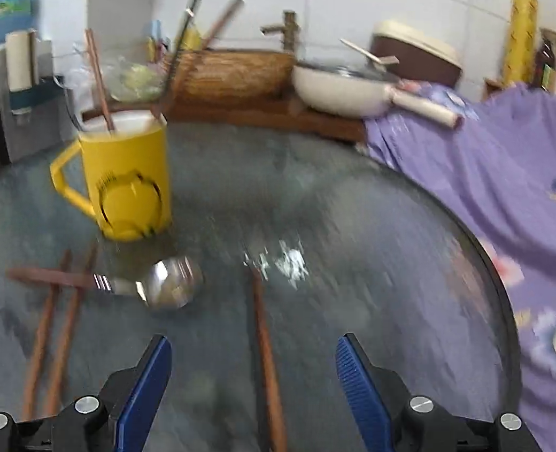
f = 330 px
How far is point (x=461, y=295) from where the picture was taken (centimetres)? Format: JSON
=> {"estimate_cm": 26.7}
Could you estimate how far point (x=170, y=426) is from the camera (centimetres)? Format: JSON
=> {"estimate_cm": 15.1}
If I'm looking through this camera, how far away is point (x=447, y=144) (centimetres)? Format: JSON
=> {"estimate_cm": 64.7}
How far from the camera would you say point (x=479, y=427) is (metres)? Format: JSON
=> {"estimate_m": 0.066}
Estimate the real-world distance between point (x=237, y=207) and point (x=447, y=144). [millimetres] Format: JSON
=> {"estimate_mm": 534}
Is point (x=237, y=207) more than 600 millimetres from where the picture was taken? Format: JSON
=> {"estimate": false}
